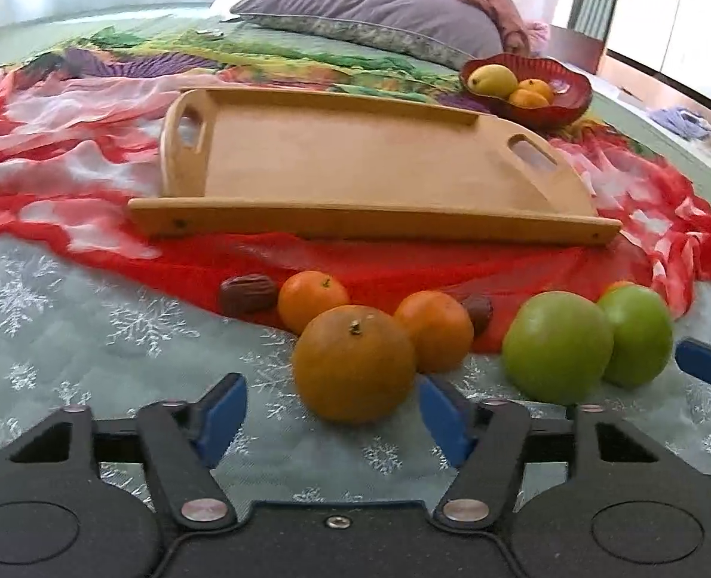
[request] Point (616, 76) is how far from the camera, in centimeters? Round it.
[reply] That's 139 cm.
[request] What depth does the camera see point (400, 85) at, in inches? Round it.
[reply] Looks like 22 in.
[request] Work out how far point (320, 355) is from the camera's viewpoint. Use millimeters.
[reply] Estimated at 169 mm.
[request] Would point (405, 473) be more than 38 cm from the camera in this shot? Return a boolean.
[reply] False
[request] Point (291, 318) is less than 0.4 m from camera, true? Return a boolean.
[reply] True
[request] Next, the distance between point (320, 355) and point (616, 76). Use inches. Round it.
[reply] Approximately 72 in.
